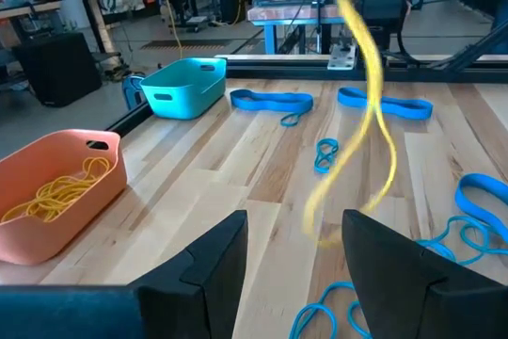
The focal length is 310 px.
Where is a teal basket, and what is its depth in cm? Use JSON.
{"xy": [184, 88], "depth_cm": 45.8}
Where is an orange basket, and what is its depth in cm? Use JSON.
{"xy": [23, 240], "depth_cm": 24.5}
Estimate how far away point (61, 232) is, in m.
0.273
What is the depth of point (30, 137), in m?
2.457
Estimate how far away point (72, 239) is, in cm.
29.2
